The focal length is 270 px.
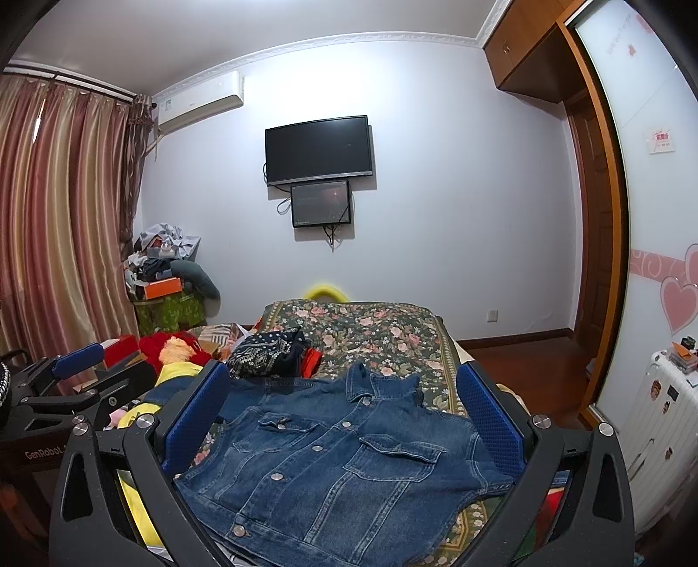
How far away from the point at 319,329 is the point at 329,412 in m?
0.494

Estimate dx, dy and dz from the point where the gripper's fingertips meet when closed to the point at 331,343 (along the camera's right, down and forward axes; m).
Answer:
(-0.035, 0.158, 0.840)

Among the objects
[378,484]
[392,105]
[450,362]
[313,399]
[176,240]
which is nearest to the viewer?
[378,484]

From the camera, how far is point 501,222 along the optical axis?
1.664 meters

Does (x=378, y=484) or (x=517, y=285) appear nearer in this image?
(x=378, y=484)

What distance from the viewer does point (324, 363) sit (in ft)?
2.587

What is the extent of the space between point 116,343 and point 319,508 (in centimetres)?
136.5

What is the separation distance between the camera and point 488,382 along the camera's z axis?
0.089 m

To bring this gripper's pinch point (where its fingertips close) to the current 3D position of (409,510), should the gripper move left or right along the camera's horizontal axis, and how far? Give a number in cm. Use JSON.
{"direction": "right", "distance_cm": 7.7}

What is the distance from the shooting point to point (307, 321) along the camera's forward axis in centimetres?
103.8

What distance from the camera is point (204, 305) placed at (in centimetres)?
204.2

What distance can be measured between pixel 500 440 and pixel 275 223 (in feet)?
6.328

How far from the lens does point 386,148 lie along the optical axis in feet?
5.408

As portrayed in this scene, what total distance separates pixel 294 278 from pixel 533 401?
176.6cm

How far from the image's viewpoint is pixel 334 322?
106.9cm

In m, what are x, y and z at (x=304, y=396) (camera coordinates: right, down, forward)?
(-0.085, 0.248, 0.590)

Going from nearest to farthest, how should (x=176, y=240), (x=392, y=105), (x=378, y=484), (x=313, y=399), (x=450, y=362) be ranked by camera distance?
(x=378, y=484)
(x=313, y=399)
(x=450, y=362)
(x=392, y=105)
(x=176, y=240)

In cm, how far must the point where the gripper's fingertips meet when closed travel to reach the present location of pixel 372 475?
26.7

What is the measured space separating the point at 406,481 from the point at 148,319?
2017 mm

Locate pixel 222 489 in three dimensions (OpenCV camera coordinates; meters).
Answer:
(-0.172, 0.289, 0.284)

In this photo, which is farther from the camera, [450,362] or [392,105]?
[392,105]

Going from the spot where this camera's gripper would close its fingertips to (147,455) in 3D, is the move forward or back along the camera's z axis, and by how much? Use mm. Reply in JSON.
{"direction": "back", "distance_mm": 81}

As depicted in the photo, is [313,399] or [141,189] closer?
[313,399]

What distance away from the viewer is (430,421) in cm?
47.5

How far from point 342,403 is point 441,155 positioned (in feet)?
5.702

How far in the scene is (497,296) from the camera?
5.849 ft

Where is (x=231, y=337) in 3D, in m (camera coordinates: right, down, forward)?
(-0.579, 0.252, 1.331)
